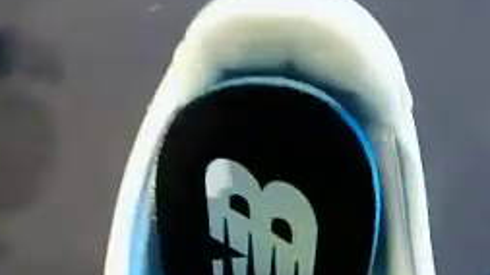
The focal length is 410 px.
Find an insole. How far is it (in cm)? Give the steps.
Pixel: (268, 190)
Edges: (155, 211), (378, 201)
Span in pixels = sqrt((378 - 155)^2 + (211 - 201)^2) = 223 px
Physical span: about 5.7 cm
Distance from the camera = focal length * physical span / span in pixels = 410 * 5.7 / 223 = 10.5 cm
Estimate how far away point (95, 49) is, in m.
0.197
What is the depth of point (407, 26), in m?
0.205
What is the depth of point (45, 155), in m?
0.186
